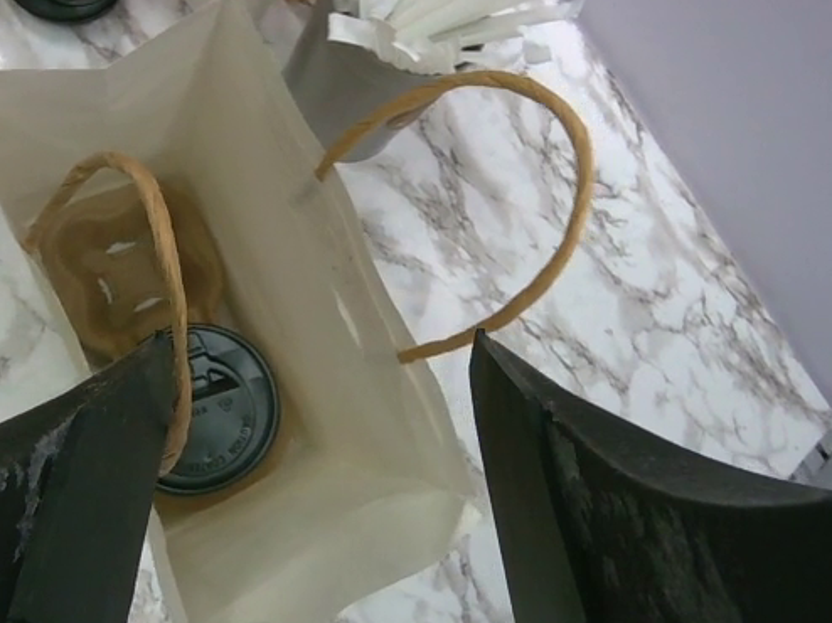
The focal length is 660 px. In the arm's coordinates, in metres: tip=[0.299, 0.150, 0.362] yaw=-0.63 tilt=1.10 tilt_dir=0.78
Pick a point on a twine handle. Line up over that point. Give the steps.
Twine handle: at (416, 100)
Where the gripper would land: (216, 386)
Gap right in the picture ≈ 0.039 m
Gap up in the picture ≈ 0.082 m
Picture right, in the arm's axes = (cos(yaw), sin(yaw)) = (cos(-0.63), sin(-0.63)) = (0.808, -0.589)
Picture up, in the arm's axes = (-sin(yaw), cos(yaw)) = (0.589, 0.808)
Move = gap right * picture right + gap up * picture up = 0.039 * (0.808, -0.589) + 0.082 * (0.589, 0.808) = (0.080, 0.043) m
Target = tip + move = (0.299, 0.150) + (0.080, 0.043) = (0.379, 0.193) m
Length of the move = sqrt(0.080^2 + 0.043^2) = 0.091 m
Lined up to begin with (within 0.02 m)? 0.091 >= 0.02, so no
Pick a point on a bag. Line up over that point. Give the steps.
Bag: at (364, 500)
Where the gripper would land: (216, 386)
Gap right in the picture ≈ 0.058 m
Gap up in the picture ≈ -0.051 m
Picture right, in the arm's axes = (cos(yaw), sin(yaw)) = (cos(-0.63), sin(-0.63)) = (0.808, -0.589)
Picture up, in the arm's axes = (-sin(yaw), cos(yaw)) = (0.589, 0.808)
Move = gap right * picture right + gap up * picture up = 0.058 * (0.808, -0.589) + (-0.051) * (0.589, 0.808) = (0.017, -0.075) m
Target = tip + move = (0.299, 0.150) + (0.017, -0.075) = (0.316, 0.075) m
Length of the move = sqrt(0.017^2 + (-0.075)^2) = 0.077 m
Lined up to begin with (within 0.02 m)? 0.077 >= 0.02, so no
